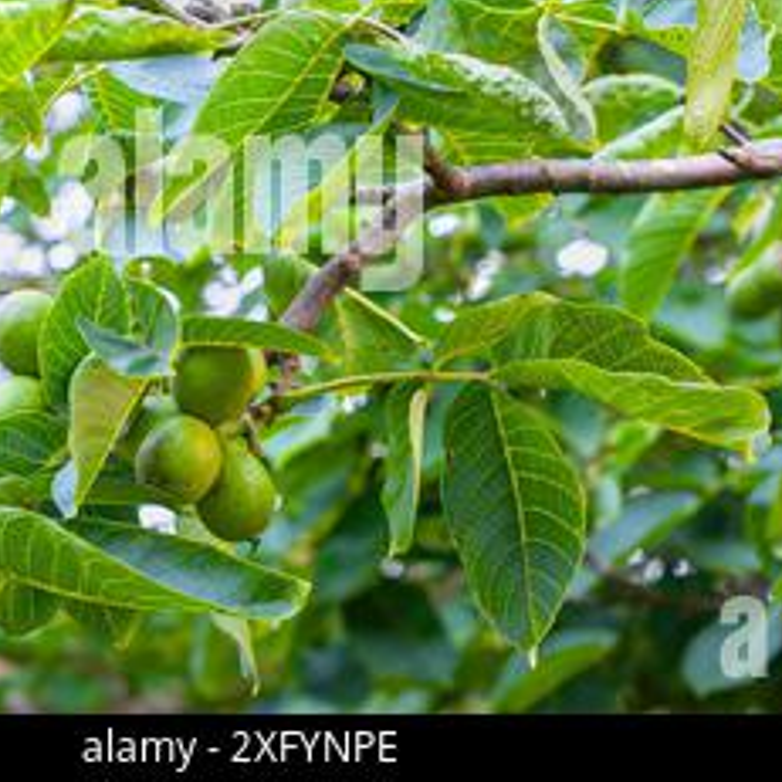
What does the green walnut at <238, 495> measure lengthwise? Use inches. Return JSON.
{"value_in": 1.6}

